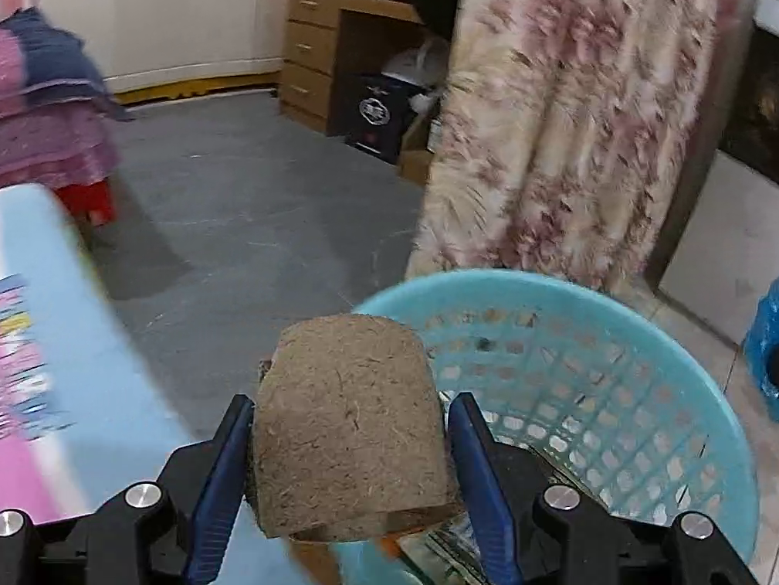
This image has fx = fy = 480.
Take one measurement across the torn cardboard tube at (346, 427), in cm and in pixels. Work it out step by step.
Physical size ≈ 4.7 cm
Edges: (253, 447), (441, 408)
Size in the image = √((441 - 253)² + (447 - 408)²) = 192 px
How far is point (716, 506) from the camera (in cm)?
18.9
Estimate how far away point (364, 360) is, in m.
0.12
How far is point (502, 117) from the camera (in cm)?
60.4
